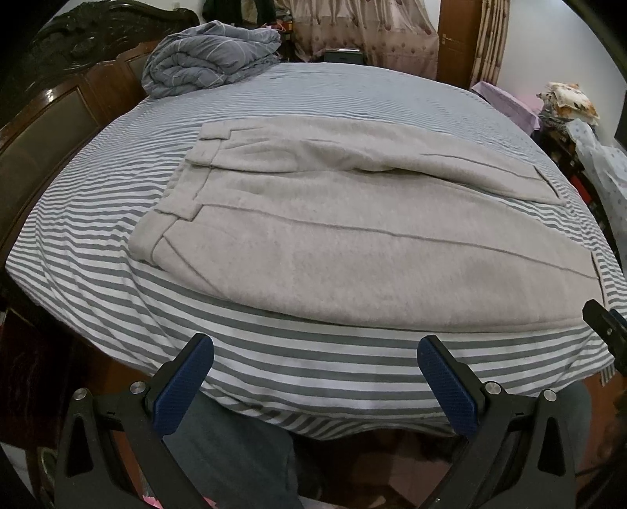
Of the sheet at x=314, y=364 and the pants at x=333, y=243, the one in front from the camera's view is the sheet.
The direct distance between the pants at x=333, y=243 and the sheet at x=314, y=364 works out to 4.9 inches.
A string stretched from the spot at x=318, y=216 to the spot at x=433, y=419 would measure 10.0 inches.
